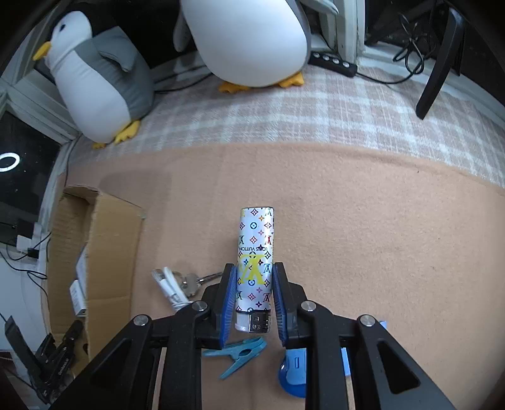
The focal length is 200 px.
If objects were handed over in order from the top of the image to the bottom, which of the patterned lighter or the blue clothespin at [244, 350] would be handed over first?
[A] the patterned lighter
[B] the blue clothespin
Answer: A
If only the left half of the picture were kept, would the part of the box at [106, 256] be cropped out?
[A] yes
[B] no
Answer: B
